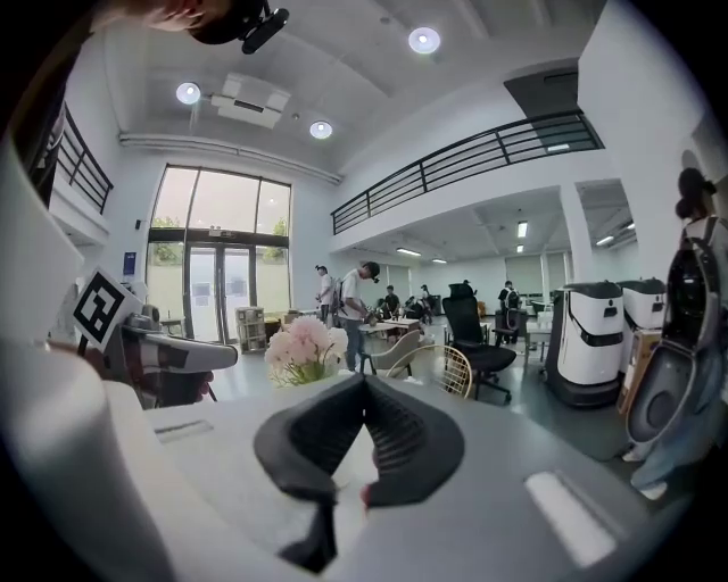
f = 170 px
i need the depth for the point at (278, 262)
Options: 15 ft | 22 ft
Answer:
15 ft
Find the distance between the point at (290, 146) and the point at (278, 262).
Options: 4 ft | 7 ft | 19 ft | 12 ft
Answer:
12 ft
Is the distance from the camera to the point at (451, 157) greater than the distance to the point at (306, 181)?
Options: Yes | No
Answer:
No
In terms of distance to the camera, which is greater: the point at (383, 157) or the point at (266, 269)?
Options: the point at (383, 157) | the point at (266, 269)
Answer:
the point at (266, 269)
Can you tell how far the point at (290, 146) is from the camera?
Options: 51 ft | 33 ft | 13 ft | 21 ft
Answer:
13 ft
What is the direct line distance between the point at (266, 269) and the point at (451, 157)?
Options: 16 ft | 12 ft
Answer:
16 ft
